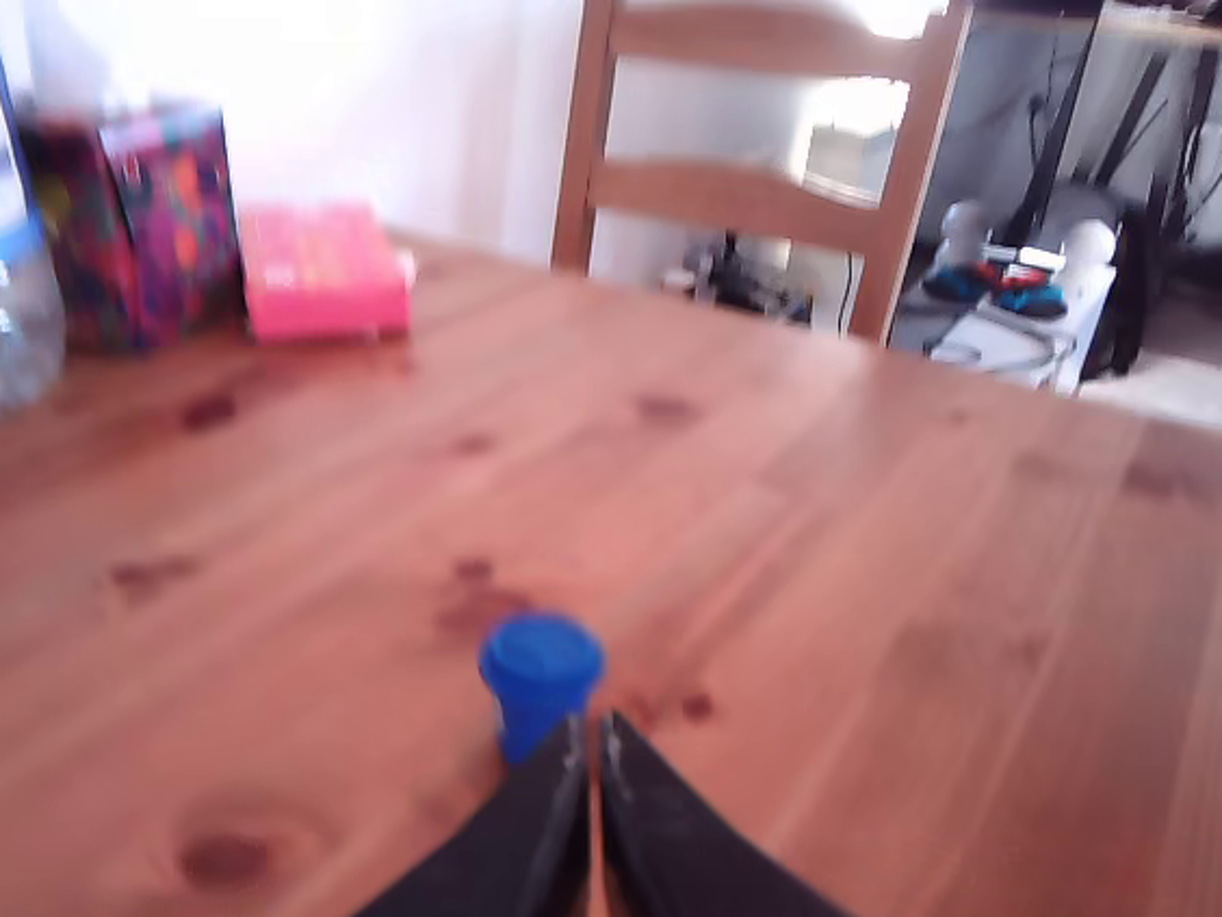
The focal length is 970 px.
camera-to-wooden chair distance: 841 millimeters
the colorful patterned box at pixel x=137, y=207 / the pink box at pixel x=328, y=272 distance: 105 millimeters
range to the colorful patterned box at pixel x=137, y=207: 509 millimeters
